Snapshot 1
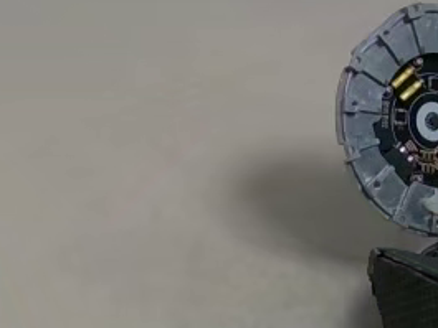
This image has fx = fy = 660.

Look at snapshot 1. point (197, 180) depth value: 30.7 centimeters.
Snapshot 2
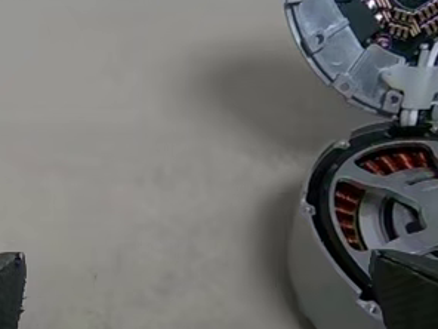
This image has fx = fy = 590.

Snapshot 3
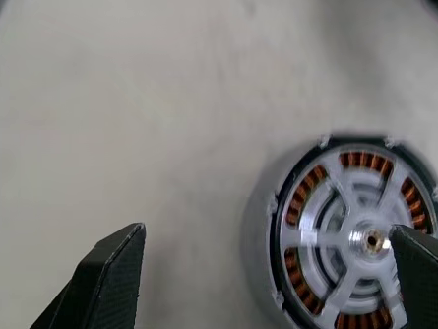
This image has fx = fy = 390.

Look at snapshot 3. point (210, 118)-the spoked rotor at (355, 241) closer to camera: The spoked rotor at (355, 241).
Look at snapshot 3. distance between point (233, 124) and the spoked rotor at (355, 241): 6.8 centimeters.
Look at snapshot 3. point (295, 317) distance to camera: 12.7 centimeters.
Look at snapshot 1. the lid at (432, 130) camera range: 25.4 centimeters.
